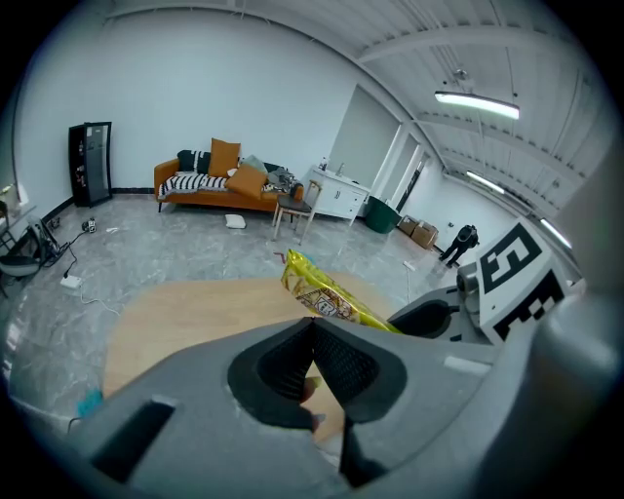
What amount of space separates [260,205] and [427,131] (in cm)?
417.9

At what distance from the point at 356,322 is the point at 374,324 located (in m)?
0.022

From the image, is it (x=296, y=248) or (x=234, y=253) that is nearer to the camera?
(x=234, y=253)

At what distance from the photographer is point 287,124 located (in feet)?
5.658

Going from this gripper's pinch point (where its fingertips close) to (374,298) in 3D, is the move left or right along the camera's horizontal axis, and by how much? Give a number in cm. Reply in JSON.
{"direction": "right", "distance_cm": 27.5}

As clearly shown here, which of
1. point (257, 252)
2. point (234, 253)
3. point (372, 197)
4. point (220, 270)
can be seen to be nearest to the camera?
point (220, 270)

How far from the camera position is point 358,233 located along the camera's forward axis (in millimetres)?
2624

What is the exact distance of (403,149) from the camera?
2941 millimetres

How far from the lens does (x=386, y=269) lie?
184.3 cm

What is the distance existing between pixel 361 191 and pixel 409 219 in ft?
9.117

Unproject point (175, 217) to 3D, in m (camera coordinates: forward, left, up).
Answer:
(1.228, 1.462, 0.286)

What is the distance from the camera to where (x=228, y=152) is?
153.0 cm

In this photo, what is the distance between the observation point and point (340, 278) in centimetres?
65.7

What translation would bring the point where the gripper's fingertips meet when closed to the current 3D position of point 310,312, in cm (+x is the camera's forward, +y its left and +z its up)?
(34.8, 1.3, -16.9)

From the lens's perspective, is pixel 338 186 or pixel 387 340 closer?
pixel 387 340

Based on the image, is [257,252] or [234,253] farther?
[257,252]

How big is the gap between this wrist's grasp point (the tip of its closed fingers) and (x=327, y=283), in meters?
0.050

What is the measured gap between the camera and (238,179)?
54.95 inches

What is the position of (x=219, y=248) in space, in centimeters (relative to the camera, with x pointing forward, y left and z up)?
(115.5, 79.5, -3.0)

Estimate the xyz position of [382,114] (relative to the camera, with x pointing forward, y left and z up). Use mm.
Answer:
(2196, -1407, 2597)

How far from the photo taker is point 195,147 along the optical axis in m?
1.396

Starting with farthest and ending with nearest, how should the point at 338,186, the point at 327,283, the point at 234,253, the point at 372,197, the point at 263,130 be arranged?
the point at 372,197 → the point at 338,186 → the point at 263,130 → the point at 234,253 → the point at 327,283

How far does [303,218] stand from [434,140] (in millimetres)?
4124

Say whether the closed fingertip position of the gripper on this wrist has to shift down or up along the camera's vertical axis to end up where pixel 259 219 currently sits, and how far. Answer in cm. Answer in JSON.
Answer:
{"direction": "up", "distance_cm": 37.1}

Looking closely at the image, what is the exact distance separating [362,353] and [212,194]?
5.691 ft

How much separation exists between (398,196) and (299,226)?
333.7cm

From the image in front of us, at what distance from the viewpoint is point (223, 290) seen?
408 millimetres
